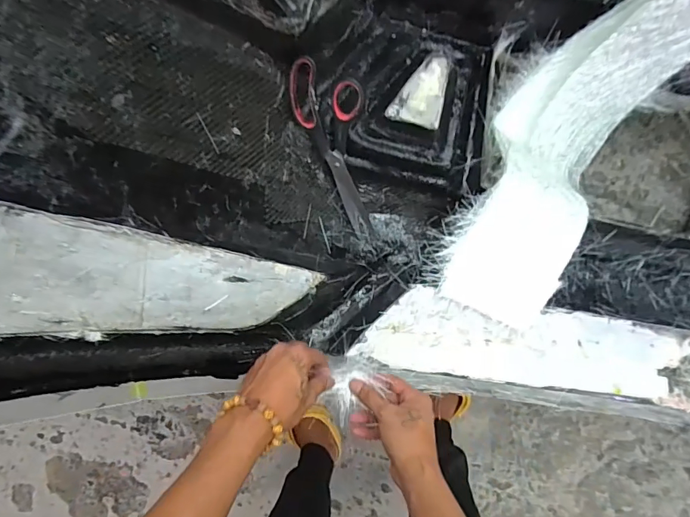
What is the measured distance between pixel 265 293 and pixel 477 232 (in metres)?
0.27

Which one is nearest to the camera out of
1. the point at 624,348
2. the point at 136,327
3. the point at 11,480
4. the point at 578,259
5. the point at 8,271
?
the point at 8,271

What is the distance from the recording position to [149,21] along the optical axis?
40.3 centimetres

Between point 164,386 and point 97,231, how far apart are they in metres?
0.21

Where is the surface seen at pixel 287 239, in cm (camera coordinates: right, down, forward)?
(-7.2, -2.4, 54.9)

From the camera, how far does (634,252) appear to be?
661 mm

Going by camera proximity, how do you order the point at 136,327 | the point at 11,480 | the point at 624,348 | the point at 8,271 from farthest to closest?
the point at 11,480 > the point at 624,348 > the point at 136,327 > the point at 8,271

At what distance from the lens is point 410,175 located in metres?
0.58

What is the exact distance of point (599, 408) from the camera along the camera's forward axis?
2.128ft

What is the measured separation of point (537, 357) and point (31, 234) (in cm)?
58.4

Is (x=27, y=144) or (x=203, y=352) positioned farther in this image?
(x=203, y=352)

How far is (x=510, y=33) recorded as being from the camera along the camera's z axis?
0.55 meters

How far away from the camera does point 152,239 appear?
1.313 ft

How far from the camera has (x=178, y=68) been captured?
43.2cm

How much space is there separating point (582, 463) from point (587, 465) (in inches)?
0.44

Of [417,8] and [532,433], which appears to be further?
[532,433]

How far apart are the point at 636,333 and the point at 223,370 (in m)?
0.54

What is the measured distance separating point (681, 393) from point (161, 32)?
766 mm

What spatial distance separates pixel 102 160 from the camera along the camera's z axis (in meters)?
0.40

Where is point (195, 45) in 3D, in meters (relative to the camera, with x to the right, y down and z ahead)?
(-0.149, -0.213, 0.437)

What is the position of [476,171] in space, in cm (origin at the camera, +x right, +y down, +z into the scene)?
(17.3, -11.4, 58.6)

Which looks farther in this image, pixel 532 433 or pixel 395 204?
pixel 532 433

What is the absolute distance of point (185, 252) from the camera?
1.388 ft
